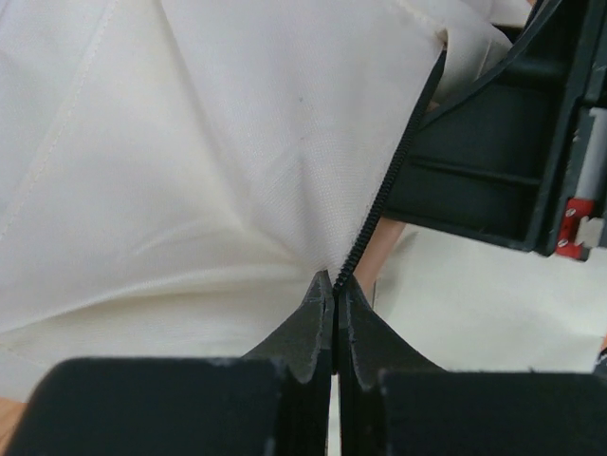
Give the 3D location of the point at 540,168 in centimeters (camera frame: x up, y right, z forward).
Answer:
(2.0, 8.1, 13.3)

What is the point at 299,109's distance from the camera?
0.196 metres

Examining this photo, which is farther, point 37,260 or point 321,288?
point 37,260

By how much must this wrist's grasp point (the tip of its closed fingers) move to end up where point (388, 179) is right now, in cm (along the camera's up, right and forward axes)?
(3.8, 2.0, 0.6)

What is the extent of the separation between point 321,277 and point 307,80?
0.107 metres

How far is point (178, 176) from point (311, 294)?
145 millimetres

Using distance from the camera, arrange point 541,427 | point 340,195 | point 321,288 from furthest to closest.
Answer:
point 340,195, point 321,288, point 541,427

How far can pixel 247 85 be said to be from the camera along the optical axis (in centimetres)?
20.9

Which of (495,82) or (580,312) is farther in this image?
(580,312)

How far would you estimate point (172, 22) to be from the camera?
0.221m

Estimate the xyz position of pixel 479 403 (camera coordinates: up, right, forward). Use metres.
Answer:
(-0.014, 0.014, 0.030)

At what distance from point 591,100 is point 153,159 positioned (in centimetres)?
21.2

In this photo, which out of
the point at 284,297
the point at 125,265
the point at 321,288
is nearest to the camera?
the point at 321,288

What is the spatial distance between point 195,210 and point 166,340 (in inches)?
3.10

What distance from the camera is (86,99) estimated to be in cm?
24.6

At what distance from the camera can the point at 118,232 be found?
0.815 feet

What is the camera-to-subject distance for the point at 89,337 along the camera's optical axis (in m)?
0.258

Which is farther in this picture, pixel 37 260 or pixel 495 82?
pixel 37 260

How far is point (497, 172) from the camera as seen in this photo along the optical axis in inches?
5.45

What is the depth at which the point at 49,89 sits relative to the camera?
0.816 ft

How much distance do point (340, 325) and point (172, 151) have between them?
174 mm

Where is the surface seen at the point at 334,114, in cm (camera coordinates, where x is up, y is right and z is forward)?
(5.2, 1.4, 18.8)

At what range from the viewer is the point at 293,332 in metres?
0.090

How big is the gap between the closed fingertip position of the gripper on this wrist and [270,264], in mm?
79

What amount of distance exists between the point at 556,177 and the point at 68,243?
0.256m

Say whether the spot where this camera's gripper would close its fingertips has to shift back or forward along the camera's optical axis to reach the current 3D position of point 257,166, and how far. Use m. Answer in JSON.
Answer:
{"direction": "forward", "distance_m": 0.056}

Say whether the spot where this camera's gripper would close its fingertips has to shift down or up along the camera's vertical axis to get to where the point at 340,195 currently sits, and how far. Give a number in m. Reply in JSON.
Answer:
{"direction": "up", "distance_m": 0.032}
